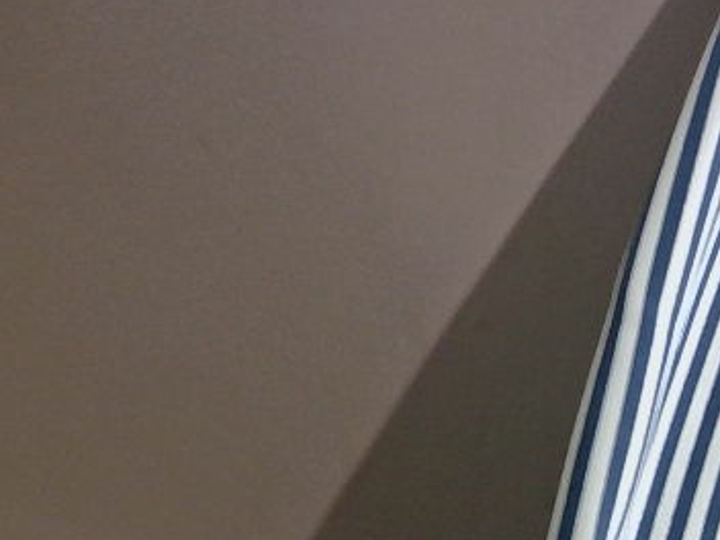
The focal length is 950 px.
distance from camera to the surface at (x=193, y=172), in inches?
Approximately 8.3 in.
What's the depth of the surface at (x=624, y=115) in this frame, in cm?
About 21.2 cm from the camera.
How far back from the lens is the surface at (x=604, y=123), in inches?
Maybe 8.3 in.
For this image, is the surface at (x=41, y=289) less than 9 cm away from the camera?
nope
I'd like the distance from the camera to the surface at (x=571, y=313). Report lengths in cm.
It's about 20.7 cm away.
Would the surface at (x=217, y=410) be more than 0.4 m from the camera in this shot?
nope
